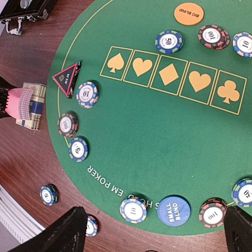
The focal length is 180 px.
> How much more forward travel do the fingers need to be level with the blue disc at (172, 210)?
approx. 4.1 in
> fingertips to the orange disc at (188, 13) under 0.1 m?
no
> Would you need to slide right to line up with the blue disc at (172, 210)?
yes
